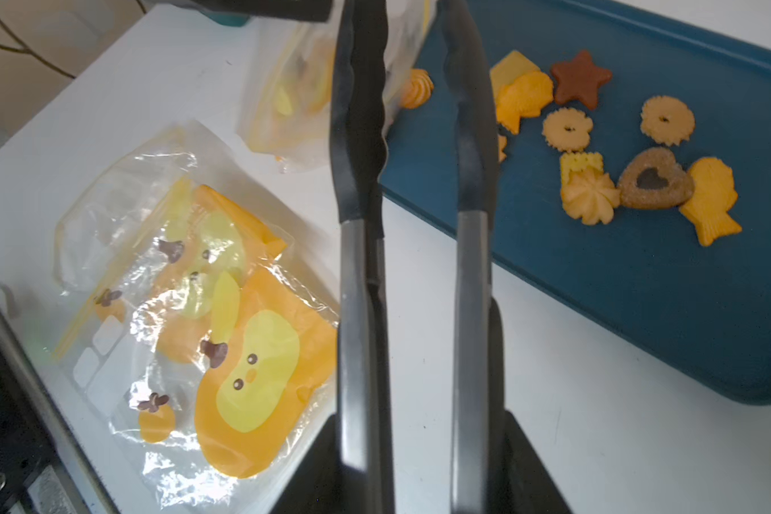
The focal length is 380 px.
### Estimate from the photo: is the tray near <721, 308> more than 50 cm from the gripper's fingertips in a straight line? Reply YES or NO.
NO.

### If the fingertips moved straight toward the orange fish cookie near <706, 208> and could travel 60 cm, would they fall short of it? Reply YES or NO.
NO.

